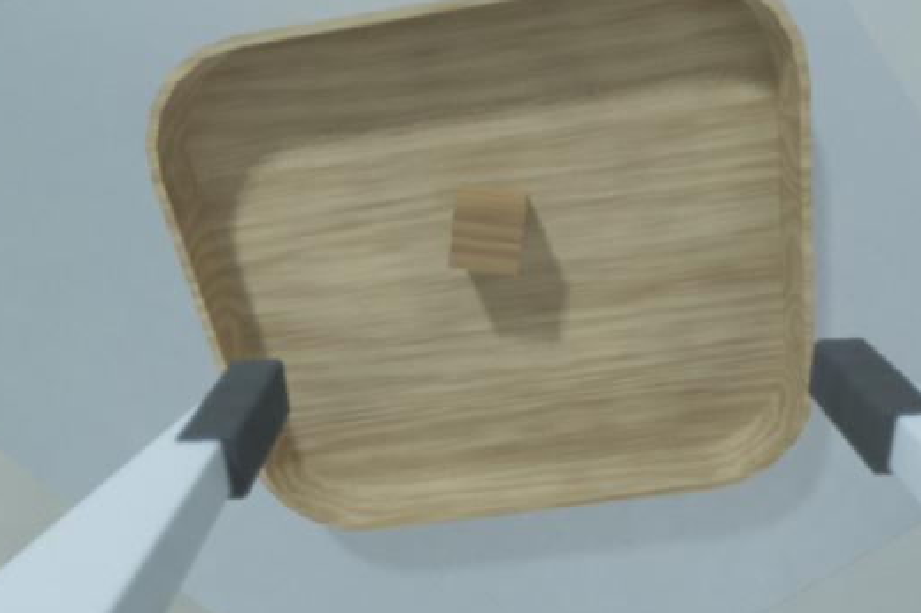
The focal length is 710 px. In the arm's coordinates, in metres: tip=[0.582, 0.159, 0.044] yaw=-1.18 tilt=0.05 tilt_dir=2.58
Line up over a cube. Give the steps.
Cube: pixel (487, 229)
Where the gripper would land: (535, 163)
Offset right in the picture ≈ -0.016 m
Offset up in the picture ≈ -0.016 m
Picture right, in the arm's axes = (cos(yaw), sin(yaw)) = (cos(-1.18), sin(-1.18)) = (0.381, -0.925)
Picture up, in the arm's axes = (-sin(yaw), cos(yaw)) = (0.925, 0.381)
Move = offset right * picture right + offset up * picture up = -0.016 * (0.381, -0.925) + (-0.016) * (0.925, 0.381) = (-0.021, 0.009) m
New position = tip + move = (0.582, 0.159) + (-0.021, 0.009) = (0.561, 0.168) m
Length of the move = sqrt((-0.021)^2 + 0.009^2) = 0.023 m
Lined up to begin with (within 0.02 m)? 0.023 >= 0.02, so no
